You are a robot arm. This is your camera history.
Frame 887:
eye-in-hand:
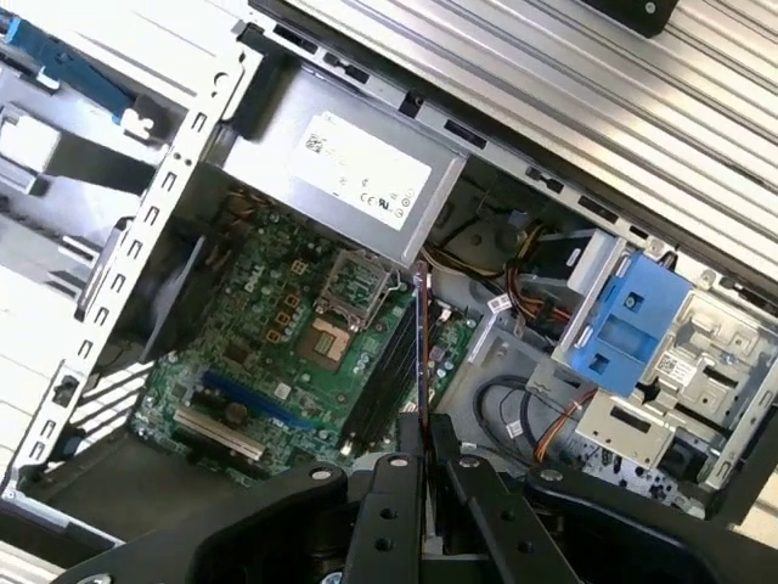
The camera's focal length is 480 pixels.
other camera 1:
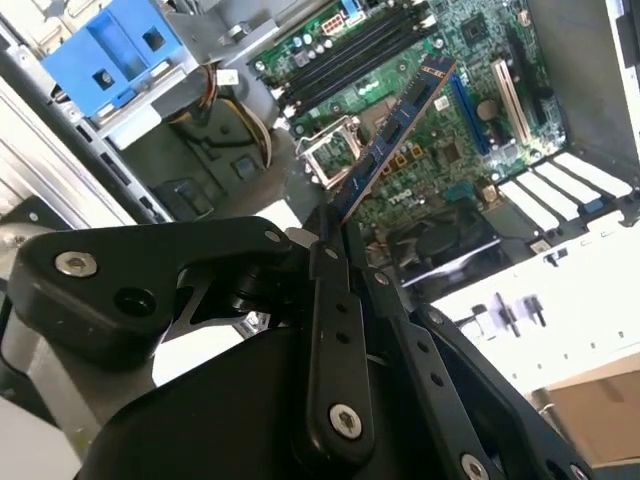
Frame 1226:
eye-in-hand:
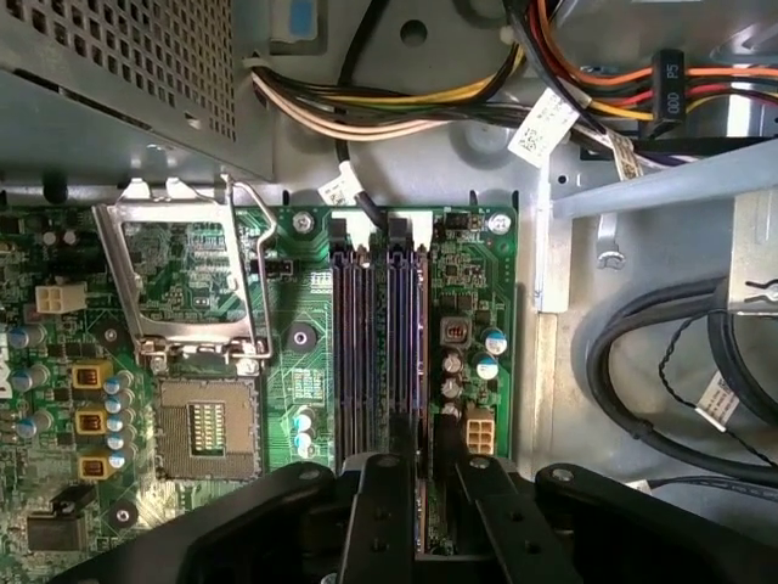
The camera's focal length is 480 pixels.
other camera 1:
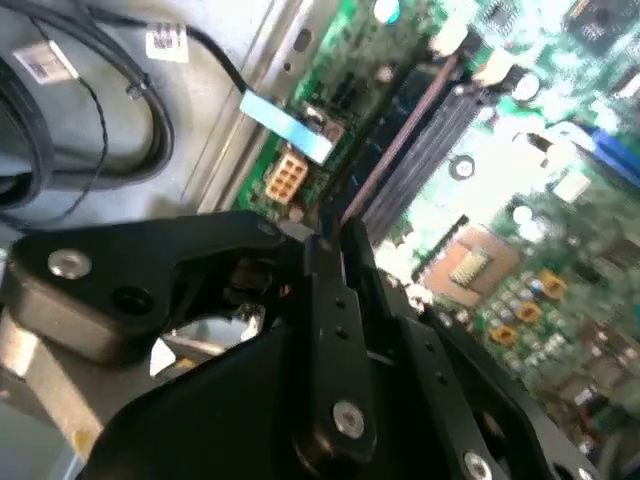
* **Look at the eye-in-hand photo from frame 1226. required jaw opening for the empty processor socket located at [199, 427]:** 3.9 cm
